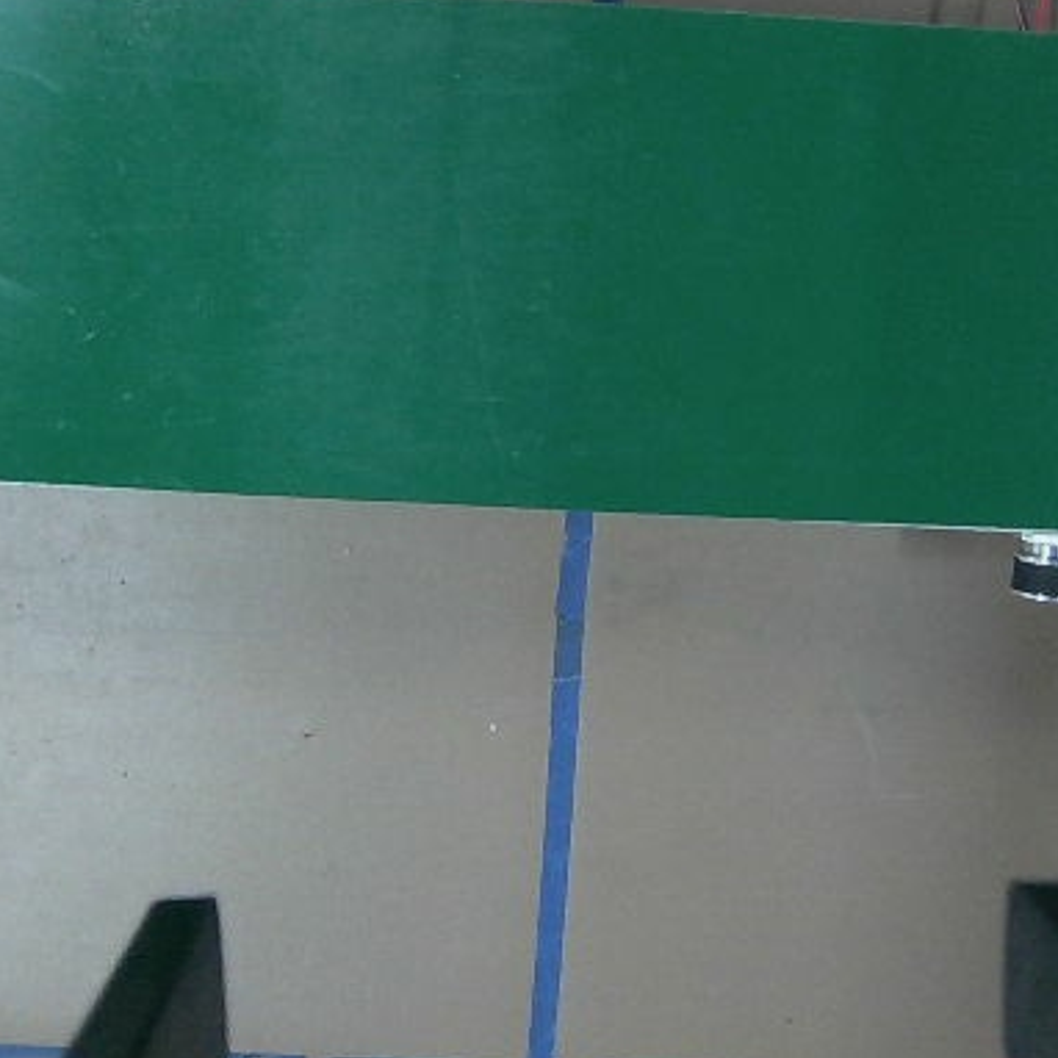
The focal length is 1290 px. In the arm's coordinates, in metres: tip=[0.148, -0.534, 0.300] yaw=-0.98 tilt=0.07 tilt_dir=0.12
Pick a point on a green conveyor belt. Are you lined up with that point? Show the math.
Green conveyor belt: at (45, 228)
Where the gripper would land: (520, 569)
Offset right in the image: about -0.139 m
Offset up in the image: about 0.114 m
Image right, in the arm's axes = (cos(yaw), sin(yaw)) = (cos(-0.98), sin(-0.98)) = (0.557, -0.830)
Image up, in the arm's axes = (-sin(yaw), cos(yaw)) = (0.830, 0.557)
Move = offset right * image right + offset up * image up = -0.139 * (0.557, -0.830) + 0.114 * (0.830, 0.557) = (0.017, 0.179) m
New position = tip + move = (0.148, -0.534) + (0.017, 0.179) = (0.165, -0.355) m
Distance to move = sqrt(0.017^2 + 0.179^2) = 0.180 m
Lined up (within 0.02 m)? 0.180 >= 0.02, so no
